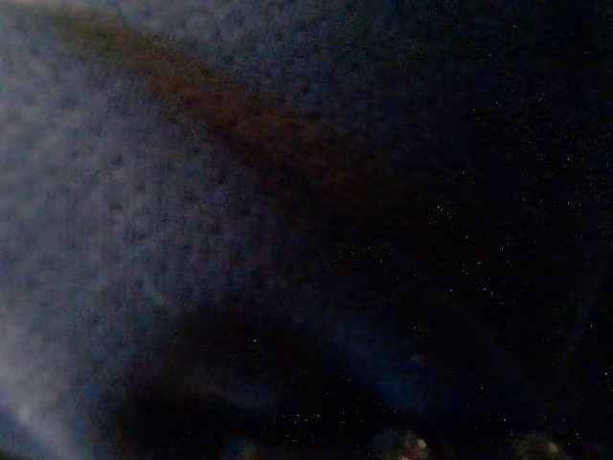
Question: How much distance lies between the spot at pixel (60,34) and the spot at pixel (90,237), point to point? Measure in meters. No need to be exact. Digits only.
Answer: 0.03

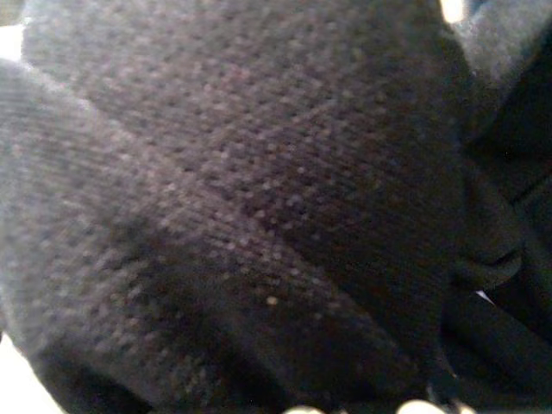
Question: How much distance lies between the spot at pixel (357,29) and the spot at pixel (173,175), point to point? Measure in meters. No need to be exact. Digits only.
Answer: 0.04

